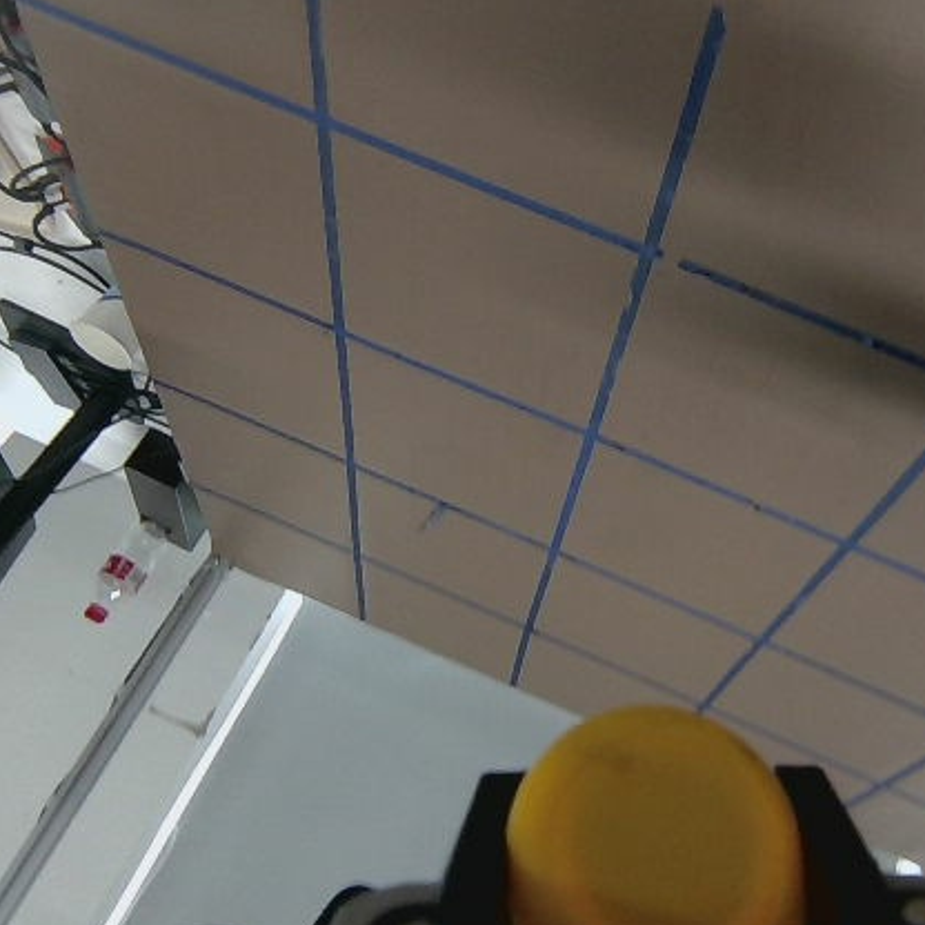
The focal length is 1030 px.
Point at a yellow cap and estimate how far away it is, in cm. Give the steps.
Position in the image: (652, 834)
Endpoints: (510, 849), (799, 849)
Size in pixels = 799 - 510 = 289 px
Physical size ≈ 3.7 cm
Distance from the camera = focal length · physical size / size in pixels = 1030 · 3.7 / 289 = 13.2 cm
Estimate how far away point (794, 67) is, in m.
0.541
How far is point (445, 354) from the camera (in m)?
0.879
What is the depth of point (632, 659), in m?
1.271
